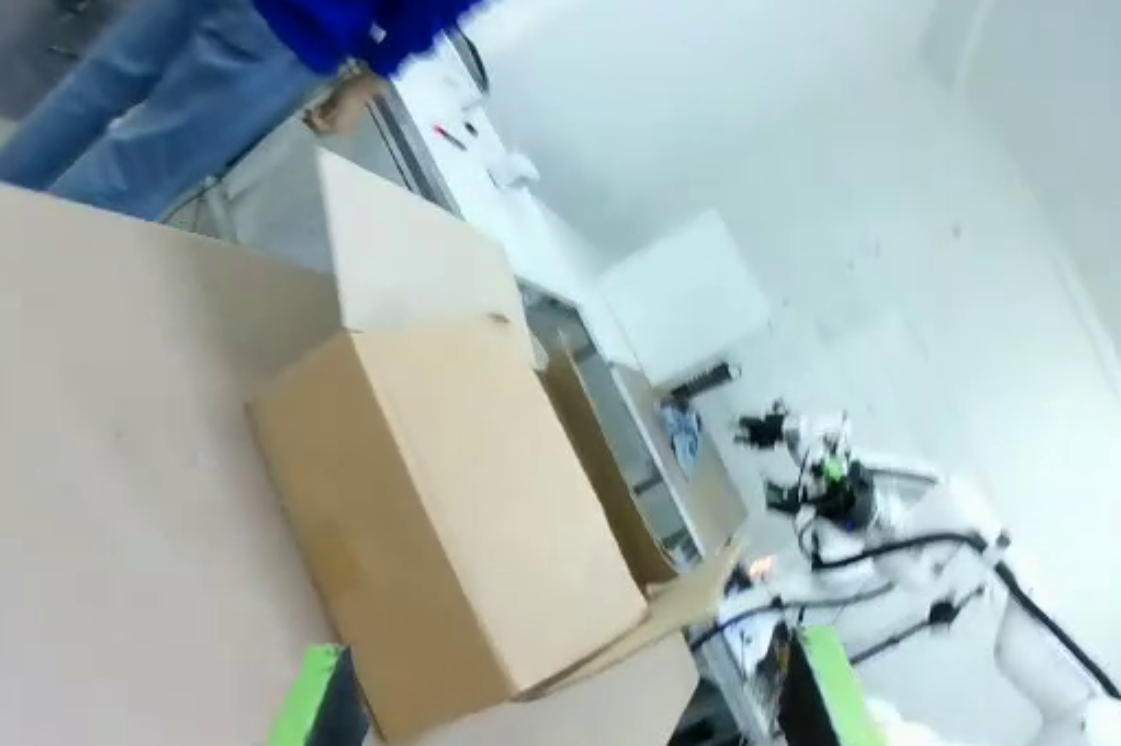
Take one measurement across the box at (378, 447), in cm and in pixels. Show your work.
Physical size ≈ 18.7 cm
Edge pixels: (280, 490), (537, 379)
Size in pixels = √((537 - 280)² + (490 - 379)²) = 280 px
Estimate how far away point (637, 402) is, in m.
2.18
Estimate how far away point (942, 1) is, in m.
2.68
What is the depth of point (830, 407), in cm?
344.7
